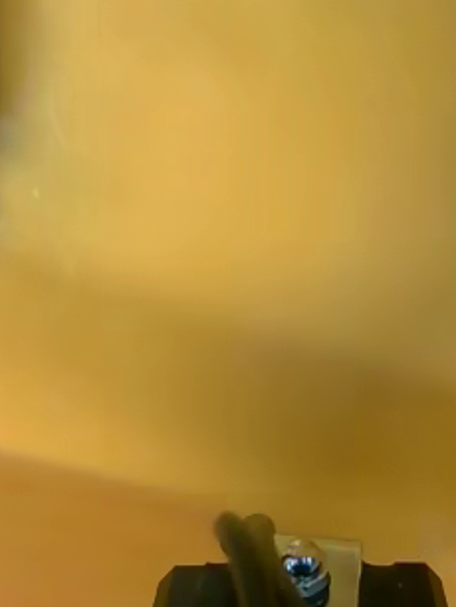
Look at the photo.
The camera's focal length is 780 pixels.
When the surface at x=125, y=173 and the surface at x=106, y=360 are compared by distance to the camera, the closer is the surface at x=125, y=173.
Taking depth into account, the surface at x=383, y=467 and the surface at x=443, y=326 are 1.7 inches apart.
The surface at x=125, y=173 and the surface at x=106, y=360 sit about 1.7 inches from each other.
The real-world distance between the surface at x=125, y=221 and the surface at x=300, y=419 is approximately 2.4 inches.
Measured from the camera, the closer of the surface at x=443, y=326 and the surface at x=298, y=514 is the surface at x=443, y=326.
The range from the camera to the surface at x=383, y=467 is 7.0 inches.
Of the surface at x=125, y=221 and the surface at x=300, y=419, the more remote from the camera is the surface at x=300, y=419.
